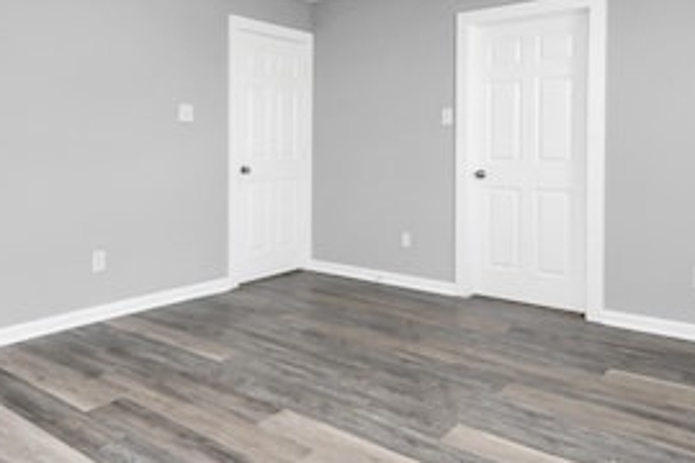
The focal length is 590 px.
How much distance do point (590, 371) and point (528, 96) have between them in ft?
6.46

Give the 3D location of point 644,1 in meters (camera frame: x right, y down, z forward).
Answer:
(1.85, -1.47, 3.63)

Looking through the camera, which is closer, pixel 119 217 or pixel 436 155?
pixel 119 217

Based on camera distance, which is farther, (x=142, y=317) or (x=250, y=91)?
(x=250, y=91)

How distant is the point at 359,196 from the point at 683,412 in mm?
2887

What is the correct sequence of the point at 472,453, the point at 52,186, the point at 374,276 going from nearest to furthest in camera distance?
the point at 472,453 → the point at 52,186 → the point at 374,276

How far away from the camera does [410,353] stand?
341 cm

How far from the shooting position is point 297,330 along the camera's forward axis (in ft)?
12.3

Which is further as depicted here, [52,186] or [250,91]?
[250,91]

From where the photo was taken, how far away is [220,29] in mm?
4306

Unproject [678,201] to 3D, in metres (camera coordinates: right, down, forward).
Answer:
(2.00, -0.22, 3.72)

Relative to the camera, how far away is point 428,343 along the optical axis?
3583 millimetres

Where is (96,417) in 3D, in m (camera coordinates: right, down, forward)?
(-1.06, 0.75, 2.54)

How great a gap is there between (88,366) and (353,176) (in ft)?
8.87

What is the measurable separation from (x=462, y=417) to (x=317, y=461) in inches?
28.0

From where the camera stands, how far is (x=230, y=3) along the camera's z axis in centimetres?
436

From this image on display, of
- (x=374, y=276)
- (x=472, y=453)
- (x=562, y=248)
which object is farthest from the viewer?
(x=374, y=276)

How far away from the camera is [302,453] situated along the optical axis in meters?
2.32

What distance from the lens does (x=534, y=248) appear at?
4.38m

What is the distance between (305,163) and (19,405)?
3160mm

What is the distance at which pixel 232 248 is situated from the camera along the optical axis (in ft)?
15.4

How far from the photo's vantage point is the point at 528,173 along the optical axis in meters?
4.31

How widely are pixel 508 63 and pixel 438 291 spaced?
5.98 feet
